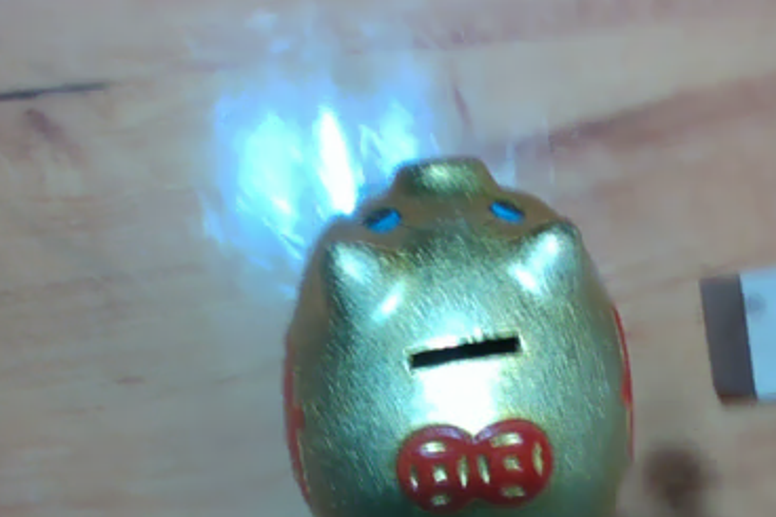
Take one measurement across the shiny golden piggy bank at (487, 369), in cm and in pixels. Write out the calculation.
Actual size: about 12.0 cm
Edge pixels: (285, 369), (627, 369)
Size in the image = 627 - 285 = 342 px
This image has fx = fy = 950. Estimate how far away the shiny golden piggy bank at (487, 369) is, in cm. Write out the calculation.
Depth = focal length * actual size / size in the image = 950 * 12.0 / 342 = 33.3 cm
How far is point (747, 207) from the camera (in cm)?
42.8
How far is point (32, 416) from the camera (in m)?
0.421
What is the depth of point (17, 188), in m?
0.417
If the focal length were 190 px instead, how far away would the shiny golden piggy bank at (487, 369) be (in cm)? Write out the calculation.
Depth = focal length * actual size / size in the image = 190 * 12.0 / 342 = 6.7 cm
